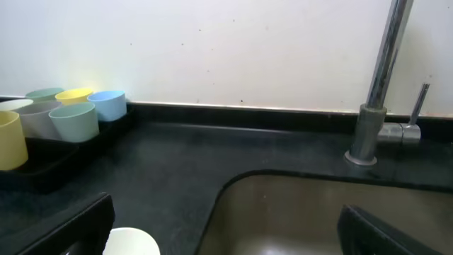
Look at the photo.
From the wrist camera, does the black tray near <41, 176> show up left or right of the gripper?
Left
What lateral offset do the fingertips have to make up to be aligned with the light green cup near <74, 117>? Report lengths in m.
Left: 0.269 m
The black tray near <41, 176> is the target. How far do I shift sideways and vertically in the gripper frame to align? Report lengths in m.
Left: 0.271 m, down: 0.141 m
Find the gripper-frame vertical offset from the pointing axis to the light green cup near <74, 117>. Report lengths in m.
Down: 0.096 m
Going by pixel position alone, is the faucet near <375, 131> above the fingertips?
Yes
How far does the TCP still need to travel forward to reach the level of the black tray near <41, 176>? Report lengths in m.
0.188 m
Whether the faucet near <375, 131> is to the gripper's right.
Yes
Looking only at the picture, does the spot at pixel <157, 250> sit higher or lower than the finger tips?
Lower
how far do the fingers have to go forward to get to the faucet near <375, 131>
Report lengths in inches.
9.6 in
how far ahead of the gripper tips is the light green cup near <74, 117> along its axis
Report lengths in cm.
29.0 cm
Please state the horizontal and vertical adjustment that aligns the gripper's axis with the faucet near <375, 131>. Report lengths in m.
Right: 0.225 m, down: 0.093 m
